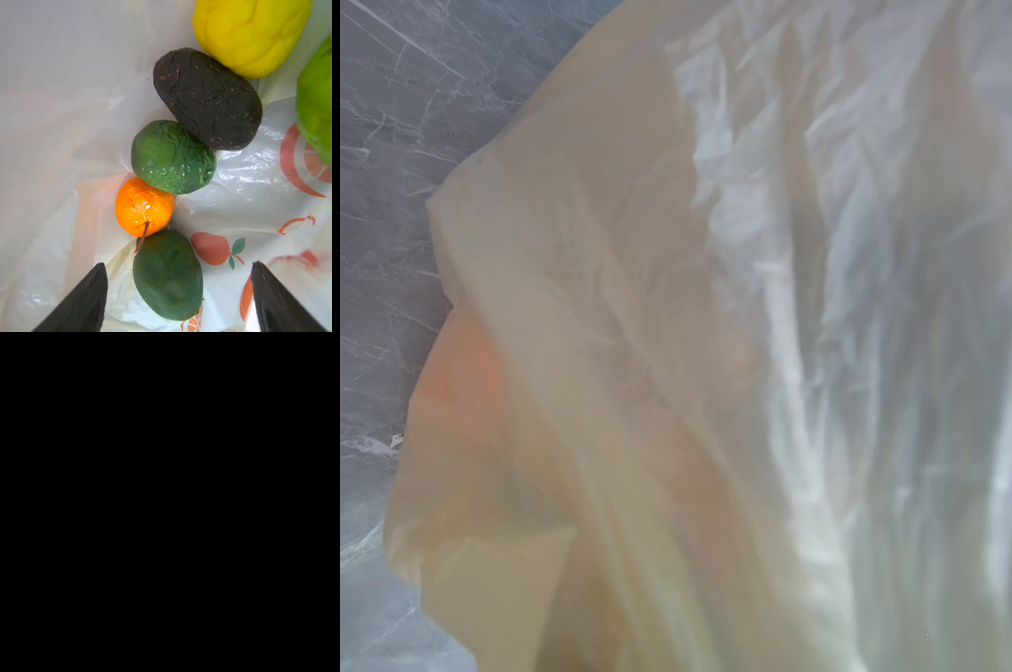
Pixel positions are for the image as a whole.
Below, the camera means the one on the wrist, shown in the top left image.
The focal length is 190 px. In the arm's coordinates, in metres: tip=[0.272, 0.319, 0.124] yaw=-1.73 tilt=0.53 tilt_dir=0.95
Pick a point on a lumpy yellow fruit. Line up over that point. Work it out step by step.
Lumpy yellow fruit: at (250, 31)
Going straight down, the gripper lands at: (229, 193)
Gap right in the image ≈ 0.017 m
Gap up in the image ≈ 0.112 m
Image right, in the arm's axes = (cos(yaw), sin(yaw)) = (cos(-1.73), sin(-1.73)) = (-0.159, -0.987)
Image up, in the arm's axes = (-sin(yaw), cos(yaw)) = (0.987, -0.159)
Move = gap right × image right + gap up × image up = 0.017 × (-0.159, -0.987) + 0.112 × (0.987, -0.159) = (0.108, -0.035) m
Goal = tip + move = (0.272, 0.319) + (0.108, -0.035) = (0.380, 0.284) m
Length of the move = √(0.108² + (-0.035)²) = 0.114 m
Lined up before the move (within 0.02 m)? 0.114 ≥ 0.02, so no
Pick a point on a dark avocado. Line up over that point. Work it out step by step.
Dark avocado: at (207, 99)
Going straight down, the gripper lands at: (229, 193)
Gap right in the image ≈ -0.007 m
Gap up in the image ≈ 0.080 m
Image right, in the arm's axes = (cos(yaw), sin(yaw)) = (cos(-1.73), sin(-1.73)) = (-0.159, -0.987)
Image up, in the arm's axes = (-sin(yaw), cos(yaw)) = (0.987, -0.159)
Move = gap right × image right + gap up × image up = -0.007 × (-0.159, -0.987) + 0.080 × (0.987, -0.159) = (0.080, -0.006) m
Goal = tip + move = (0.272, 0.319) + (0.080, -0.006) = (0.352, 0.313) m
Length of the move = √(0.080² + (-0.006)²) = 0.080 m
Lined up before the move (within 0.02 m)? 0.080 ≥ 0.02, so no
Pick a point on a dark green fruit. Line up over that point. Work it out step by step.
Dark green fruit: at (167, 275)
Going straight down, the gripper lands at: (229, 193)
Gap right in the image ≈ -0.040 m
Gap up in the image ≈ -0.063 m
Image right, in the arm's axes = (cos(yaw), sin(yaw)) = (cos(-1.73), sin(-1.73)) = (-0.159, -0.987)
Image up, in the arm's axes = (-sin(yaw), cos(yaw)) = (0.987, -0.159)
Move = gap right × image right + gap up × image up = -0.040 × (-0.159, -0.987) + (-0.063) × (0.987, -0.159) = (-0.056, 0.049) m
Goal = tip + move = (0.272, 0.319) + (-0.056, 0.049) = (0.216, 0.368) m
Length of the move = √((-0.056)² + 0.049²) = 0.074 m
Lined up before the move (within 0.02 m)? 0.074 ≥ 0.02, so no
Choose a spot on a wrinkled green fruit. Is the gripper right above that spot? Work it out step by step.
Wrinkled green fruit: at (172, 157)
Going straight down, the gripper lands at: (229, 193)
Gap right in the image ≈ -0.035 m
Gap up in the image ≈ 0.041 m
Image right, in the arm's axes = (cos(yaw), sin(yaw)) = (cos(-1.73), sin(-1.73)) = (-0.159, -0.987)
Image up, in the arm's axes = (-sin(yaw), cos(yaw)) = (0.987, -0.159)
Move = gap right × image right + gap up × image up = -0.035 × (-0.159, -0.987) + 0.041 × (0.987, -0.159) = (0.046, 0.028) m
Goal = tip + move = (0.272, 0.319) + (0.046, 0.028) = (0.318, 0.347) m
Length of the move = √(0.046² + 0.028²) = 0.054 m
Lined up (within 0.02 m)? 0.054 ≥ 0.02, so no
